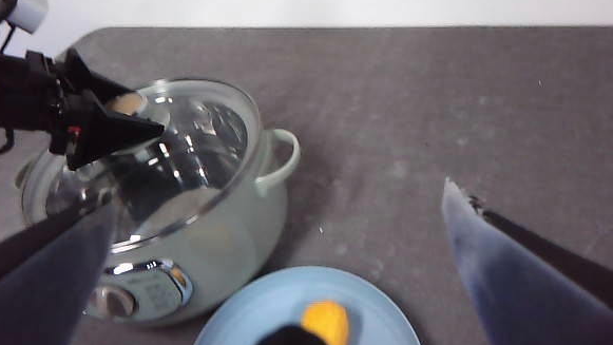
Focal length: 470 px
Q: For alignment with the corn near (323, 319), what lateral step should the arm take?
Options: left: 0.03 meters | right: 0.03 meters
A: right: 0.03 meters
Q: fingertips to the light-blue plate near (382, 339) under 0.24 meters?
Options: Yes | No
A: No
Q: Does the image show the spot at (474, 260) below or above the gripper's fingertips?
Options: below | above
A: below
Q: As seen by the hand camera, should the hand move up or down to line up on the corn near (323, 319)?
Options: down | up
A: down
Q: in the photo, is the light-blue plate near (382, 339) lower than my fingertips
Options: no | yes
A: yes
